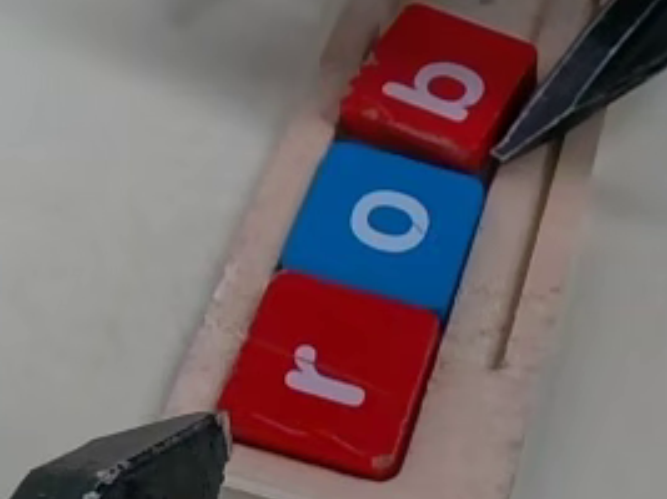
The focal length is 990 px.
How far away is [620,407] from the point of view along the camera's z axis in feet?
0.553

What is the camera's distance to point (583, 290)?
18.2 cm

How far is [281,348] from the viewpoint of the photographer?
17.4cm

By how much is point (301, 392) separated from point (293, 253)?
28 mm

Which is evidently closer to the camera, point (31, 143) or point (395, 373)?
point (395, 373)

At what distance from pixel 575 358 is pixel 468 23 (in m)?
0.078

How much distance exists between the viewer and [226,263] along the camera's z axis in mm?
190

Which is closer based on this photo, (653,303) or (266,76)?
(653,303)

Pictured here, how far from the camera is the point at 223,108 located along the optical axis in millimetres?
211

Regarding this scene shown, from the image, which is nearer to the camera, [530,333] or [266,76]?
[530,333]

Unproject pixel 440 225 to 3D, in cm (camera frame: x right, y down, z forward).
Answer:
(2.0, -0.4, 18.7)

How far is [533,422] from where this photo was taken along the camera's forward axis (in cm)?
16.7

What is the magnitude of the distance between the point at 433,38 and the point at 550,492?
0.323 ft

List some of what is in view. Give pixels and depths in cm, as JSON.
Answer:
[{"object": "wooden tray", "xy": [528, 310], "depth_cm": 17.9}]

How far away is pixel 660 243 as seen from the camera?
0.187 metres

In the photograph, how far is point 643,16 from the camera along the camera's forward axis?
187 mm

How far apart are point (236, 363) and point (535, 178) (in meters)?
0.070

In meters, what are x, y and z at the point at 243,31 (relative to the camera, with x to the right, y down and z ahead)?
(-0.018, -0.046, 0.223)
